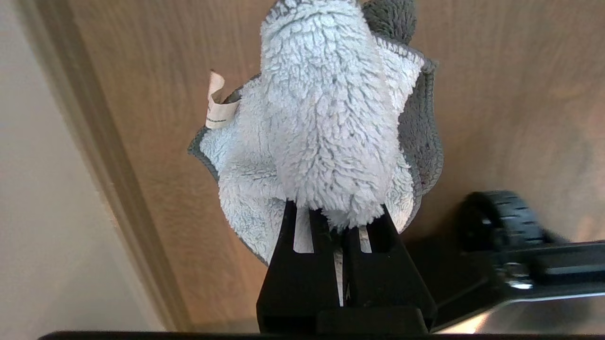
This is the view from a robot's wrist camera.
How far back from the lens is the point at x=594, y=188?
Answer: 526 millimetres.
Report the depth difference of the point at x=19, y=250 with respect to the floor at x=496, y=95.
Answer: -106 millimetres.
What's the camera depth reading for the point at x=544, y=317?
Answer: 339 millimetres.
